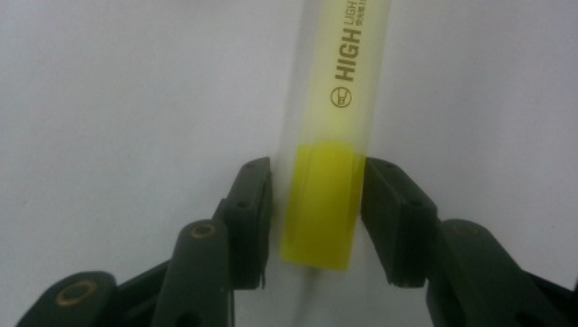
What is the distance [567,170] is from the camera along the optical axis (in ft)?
0.39

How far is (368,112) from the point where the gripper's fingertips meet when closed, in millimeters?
35

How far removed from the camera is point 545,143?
0.12 m

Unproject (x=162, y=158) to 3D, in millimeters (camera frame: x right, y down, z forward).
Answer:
(-48, -2, 112)

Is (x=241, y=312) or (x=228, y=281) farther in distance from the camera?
(x=241, y=312)

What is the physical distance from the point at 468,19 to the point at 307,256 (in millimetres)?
117

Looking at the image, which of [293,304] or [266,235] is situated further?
[293,304]

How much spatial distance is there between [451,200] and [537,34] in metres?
0.08

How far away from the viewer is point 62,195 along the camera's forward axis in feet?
0.36

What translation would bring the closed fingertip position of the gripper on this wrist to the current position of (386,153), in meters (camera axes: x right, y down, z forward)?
(0.028, -0.012, 0.002)

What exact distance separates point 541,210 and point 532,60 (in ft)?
0.20

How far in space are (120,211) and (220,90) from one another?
59 mm

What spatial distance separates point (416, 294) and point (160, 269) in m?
0.09

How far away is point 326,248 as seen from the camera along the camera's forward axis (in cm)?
10.1

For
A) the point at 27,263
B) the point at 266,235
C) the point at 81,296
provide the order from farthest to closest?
the point at 27,263, the point at 266,235, the point at 81,296

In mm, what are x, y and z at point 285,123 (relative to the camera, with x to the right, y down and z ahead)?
(-1, -16, 115)

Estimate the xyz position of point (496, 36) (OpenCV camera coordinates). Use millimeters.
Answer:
(87, -53, 122)

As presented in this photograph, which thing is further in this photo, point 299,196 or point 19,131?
point 19,131

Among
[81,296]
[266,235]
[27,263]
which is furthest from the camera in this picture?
[27,263]

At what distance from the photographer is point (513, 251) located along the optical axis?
11.4cm

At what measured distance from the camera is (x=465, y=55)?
0.12 m

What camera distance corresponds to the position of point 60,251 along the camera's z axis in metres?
0.11

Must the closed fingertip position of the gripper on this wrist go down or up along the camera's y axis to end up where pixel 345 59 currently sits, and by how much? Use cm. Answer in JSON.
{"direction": "up", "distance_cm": 4.2}

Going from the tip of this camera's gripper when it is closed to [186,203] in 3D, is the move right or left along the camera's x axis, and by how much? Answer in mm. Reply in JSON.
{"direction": "left", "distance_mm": 48}

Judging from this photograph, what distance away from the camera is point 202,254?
0.06m

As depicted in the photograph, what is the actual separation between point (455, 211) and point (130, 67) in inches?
5.48

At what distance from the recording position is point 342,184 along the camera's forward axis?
0.09m
